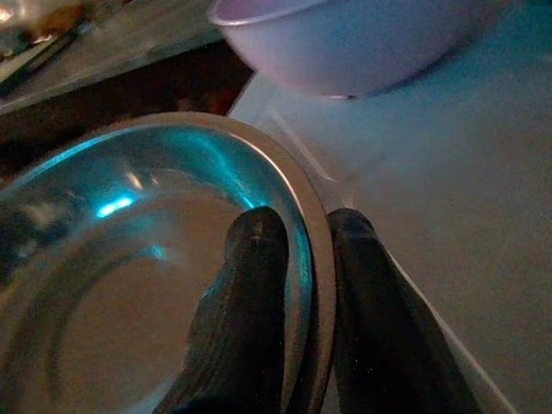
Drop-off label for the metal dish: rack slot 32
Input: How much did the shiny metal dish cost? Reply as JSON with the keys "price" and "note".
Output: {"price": null, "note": "The price can't be told from the photo."}
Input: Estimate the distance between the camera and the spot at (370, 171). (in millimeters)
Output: 136 millimeters
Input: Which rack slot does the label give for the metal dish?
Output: Rack slot 32
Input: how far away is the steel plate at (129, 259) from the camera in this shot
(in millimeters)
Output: 152 millimeters
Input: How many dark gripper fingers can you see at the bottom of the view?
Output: You can see two dark gripper fingers.
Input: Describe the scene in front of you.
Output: A shiny round metal dish is at the gripper, with its rim between the dark fingers. A pale pinkish-purple bowl sits on a light-coloured surface near the top of the view. The lighting is dim, and the area at the upper left is dark and blurry.
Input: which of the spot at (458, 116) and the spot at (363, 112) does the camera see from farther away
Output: the spot at (363, 112)
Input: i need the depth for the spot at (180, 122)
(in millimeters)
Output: 131 millimeters
